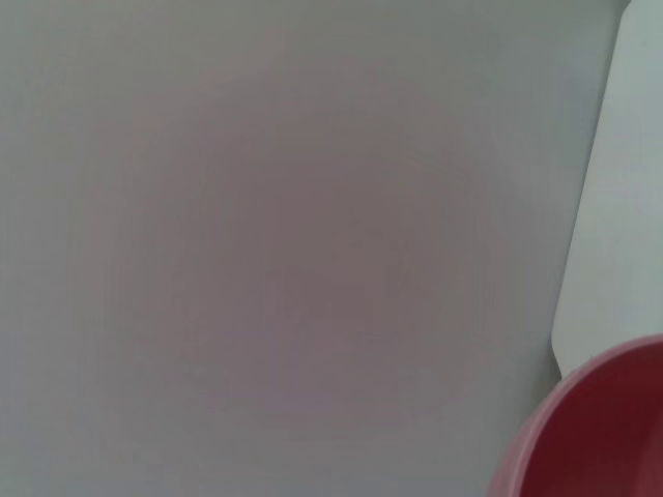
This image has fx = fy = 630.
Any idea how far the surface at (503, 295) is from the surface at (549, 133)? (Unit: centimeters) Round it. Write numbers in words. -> Seventeen centimetres
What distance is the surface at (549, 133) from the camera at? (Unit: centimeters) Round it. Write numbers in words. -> Fifty-seven centimetres
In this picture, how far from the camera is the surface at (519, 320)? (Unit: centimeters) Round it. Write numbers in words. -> Fifty-one centimetres
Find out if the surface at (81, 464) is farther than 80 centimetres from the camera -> No
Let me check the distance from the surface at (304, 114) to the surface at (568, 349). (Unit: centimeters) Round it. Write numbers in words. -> Twenty-seven centimetres
